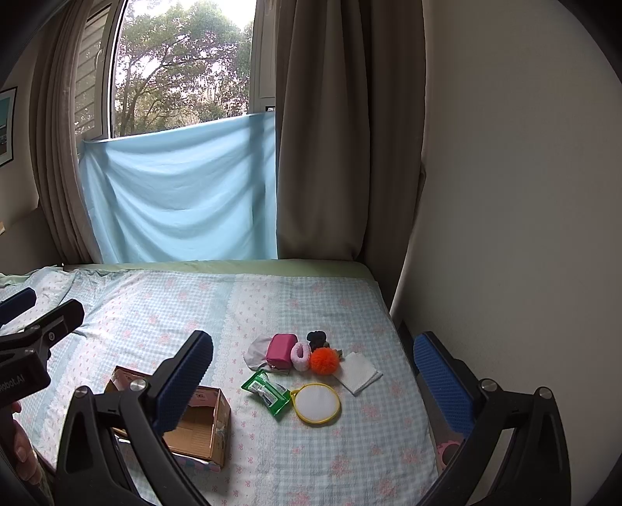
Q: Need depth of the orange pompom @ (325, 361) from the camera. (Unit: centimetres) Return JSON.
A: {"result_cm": 55.7}
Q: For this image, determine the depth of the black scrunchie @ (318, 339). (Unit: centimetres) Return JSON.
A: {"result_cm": 63.5}
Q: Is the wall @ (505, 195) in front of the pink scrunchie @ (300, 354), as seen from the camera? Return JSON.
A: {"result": true}
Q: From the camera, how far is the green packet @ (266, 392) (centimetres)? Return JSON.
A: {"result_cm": 49.9}
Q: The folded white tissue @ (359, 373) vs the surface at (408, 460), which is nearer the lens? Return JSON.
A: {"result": "surface at (408, 460)"}
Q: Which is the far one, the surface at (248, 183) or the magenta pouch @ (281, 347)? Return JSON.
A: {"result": "surface at (248, 183)"}
